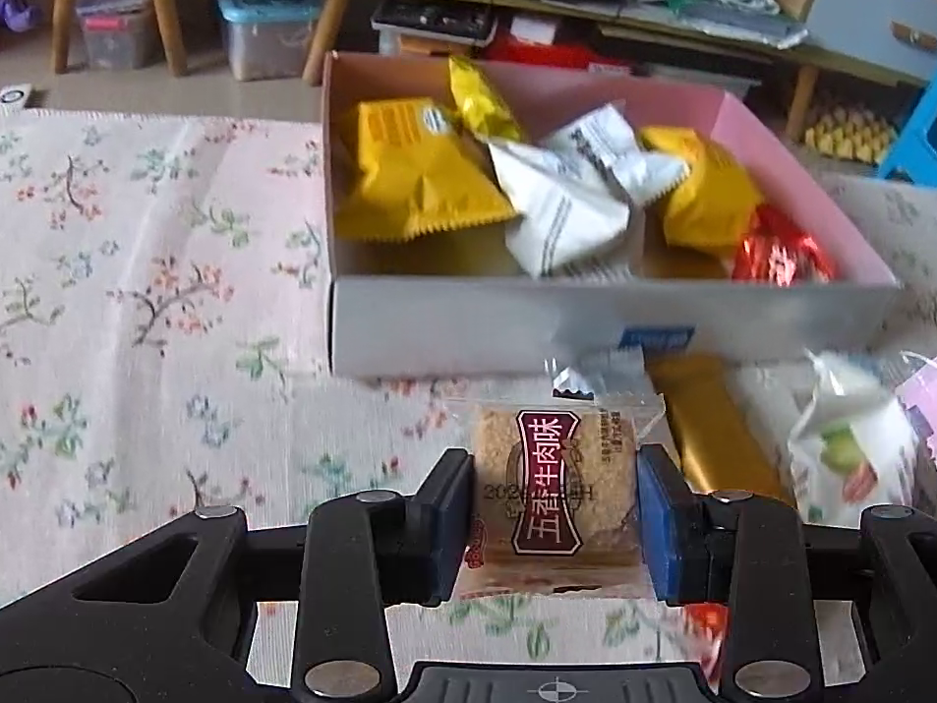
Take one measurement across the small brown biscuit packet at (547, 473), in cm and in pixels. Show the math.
Real span ≈ 3.7 cm
Opposite edges: (546, 403), (549, 592)
Apparent span = √((549 - 546)² + (592 - 403)²) = 189 px
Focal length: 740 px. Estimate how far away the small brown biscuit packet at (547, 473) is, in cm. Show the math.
Distance = focal length · real span / apparent span = 740 · 3.7 / 189 = 14.5 cm
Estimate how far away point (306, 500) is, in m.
0.221
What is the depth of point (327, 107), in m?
0.323
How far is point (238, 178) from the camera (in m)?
0.341
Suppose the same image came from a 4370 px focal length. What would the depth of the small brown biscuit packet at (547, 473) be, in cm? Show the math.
Distance = focal length · real span / apparent span = 4370 · 3.7 / 189 = 85.6 cm
